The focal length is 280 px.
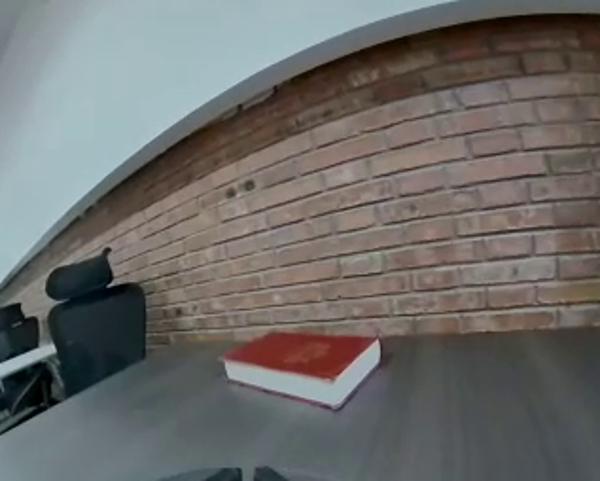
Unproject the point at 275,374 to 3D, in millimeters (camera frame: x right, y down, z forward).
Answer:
(-38, 228, 452)

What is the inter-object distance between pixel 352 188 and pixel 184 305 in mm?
782

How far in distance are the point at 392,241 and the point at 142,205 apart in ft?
3.217

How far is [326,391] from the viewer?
0.389 meters

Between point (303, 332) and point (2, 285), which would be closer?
point (303, 332)

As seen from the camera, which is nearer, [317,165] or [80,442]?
[80,442]

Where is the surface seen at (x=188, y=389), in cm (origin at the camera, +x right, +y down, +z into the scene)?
(-24.1, 31.7, 52.5)

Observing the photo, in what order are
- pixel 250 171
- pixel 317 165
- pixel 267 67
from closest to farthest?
pixel 267 67
pixel 317 165
pixel 250 171

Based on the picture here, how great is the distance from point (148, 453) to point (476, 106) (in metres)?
0.986

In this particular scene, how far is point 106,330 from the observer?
0.923 m

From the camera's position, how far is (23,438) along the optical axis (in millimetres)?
339

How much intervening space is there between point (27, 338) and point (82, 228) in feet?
4.299

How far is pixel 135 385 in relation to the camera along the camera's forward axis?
0.585 metres

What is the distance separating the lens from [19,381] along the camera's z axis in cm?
117.7

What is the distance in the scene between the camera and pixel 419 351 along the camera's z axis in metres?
0.529

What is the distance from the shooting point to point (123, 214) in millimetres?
1183

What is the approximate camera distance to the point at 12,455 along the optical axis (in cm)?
27.4

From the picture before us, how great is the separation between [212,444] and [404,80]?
893 millimetres

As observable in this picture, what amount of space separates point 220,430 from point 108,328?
849 millimetres

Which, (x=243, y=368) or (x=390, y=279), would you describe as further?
(x=390, y=279)

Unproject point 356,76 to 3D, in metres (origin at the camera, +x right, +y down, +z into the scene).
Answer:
(0.156, -0.438, 0.762)

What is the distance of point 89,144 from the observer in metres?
1.029

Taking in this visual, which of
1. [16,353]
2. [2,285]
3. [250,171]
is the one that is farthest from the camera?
[2,285]
